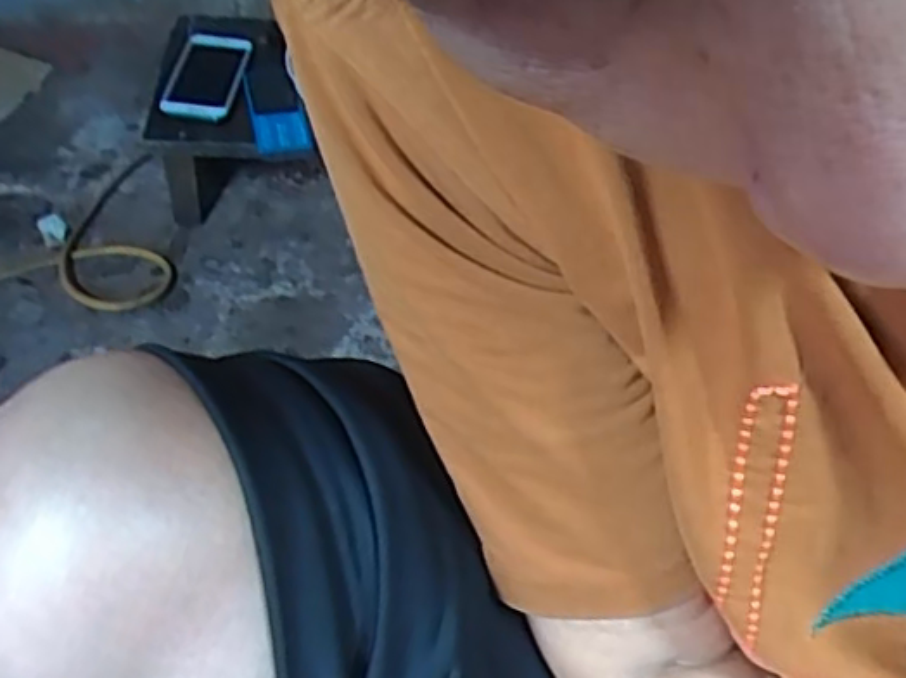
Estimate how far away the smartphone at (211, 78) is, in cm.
96.1
